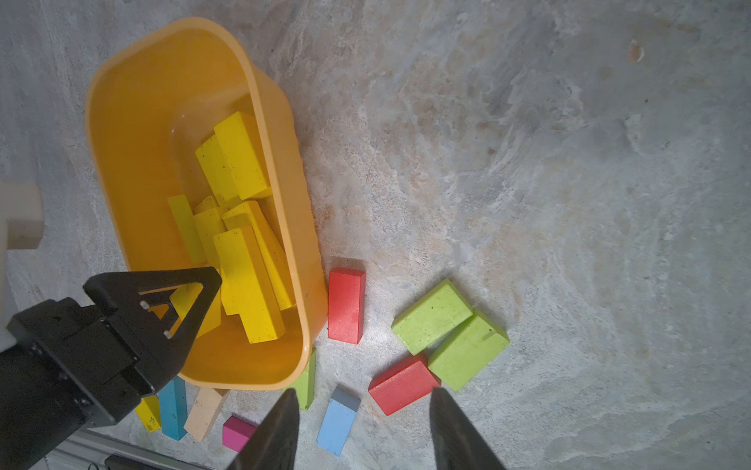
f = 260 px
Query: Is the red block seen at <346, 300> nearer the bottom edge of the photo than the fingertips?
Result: No
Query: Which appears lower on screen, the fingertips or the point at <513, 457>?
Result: The point at <513, 457>
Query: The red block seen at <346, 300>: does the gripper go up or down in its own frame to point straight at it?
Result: Down
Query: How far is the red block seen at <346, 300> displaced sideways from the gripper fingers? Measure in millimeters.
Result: 19 mm left
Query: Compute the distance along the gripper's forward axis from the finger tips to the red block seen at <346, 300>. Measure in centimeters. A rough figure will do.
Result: Around 12 cm
